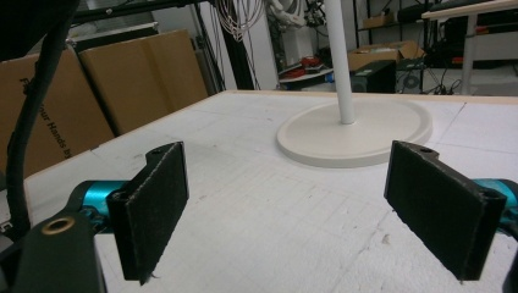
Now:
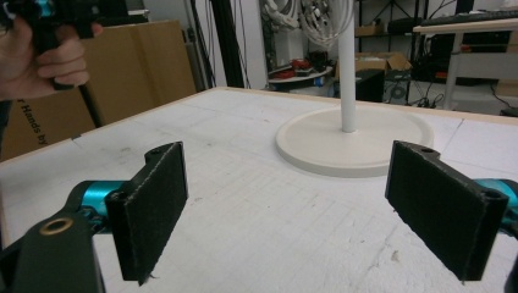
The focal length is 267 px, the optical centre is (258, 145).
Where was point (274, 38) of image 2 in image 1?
[282, 38]
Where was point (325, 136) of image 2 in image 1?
[324, 129]
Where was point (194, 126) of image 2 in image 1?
[202, 130]
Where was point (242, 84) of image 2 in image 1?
[252, 86]
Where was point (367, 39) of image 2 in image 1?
[377, 30]
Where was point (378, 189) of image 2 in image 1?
[374, 177]
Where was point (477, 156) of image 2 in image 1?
[476, 139]
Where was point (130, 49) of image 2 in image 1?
[142, 61]
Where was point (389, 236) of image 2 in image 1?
[381, 220]
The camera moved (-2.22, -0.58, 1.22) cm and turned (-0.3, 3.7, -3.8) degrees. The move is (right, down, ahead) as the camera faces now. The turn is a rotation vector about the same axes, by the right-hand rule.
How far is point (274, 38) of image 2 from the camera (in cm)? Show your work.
Same point in image 1: (282, 38)
Lens distortion: small
With the camera's turn undone = (282, 38) rotated by (0.3, -3.7, 3.8) degrees = (272, 38)
Shift in x = 272 − 274 = -2 px, too small to triangulate
Depth by eye ≈ 323.4 cm
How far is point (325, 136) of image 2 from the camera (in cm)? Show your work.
Same point in image 1: (324, 129)
Lens distortion: small
With the camera's turn undone = (324, 129) rotated by (0.3, -3.7, 3.8) degrees = (307, 132)
Shift in x = 307 − 325 = -18 px
Pixels from centre = 307 − 258 = 49 px
Depth = (focal length × move right − pixels from centre × move ahead) ÷ shift = (267 × (-2.22) − 49 × 1.22) ÷ (-18) = (-592.74 − 59.78) ÷ (-18) = -652.52 ÷ (-18) = 36.3 cm
